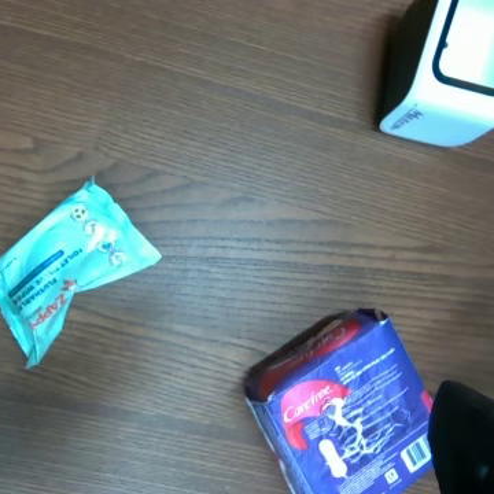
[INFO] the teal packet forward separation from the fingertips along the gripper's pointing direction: 8.8 in
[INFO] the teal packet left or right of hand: Left
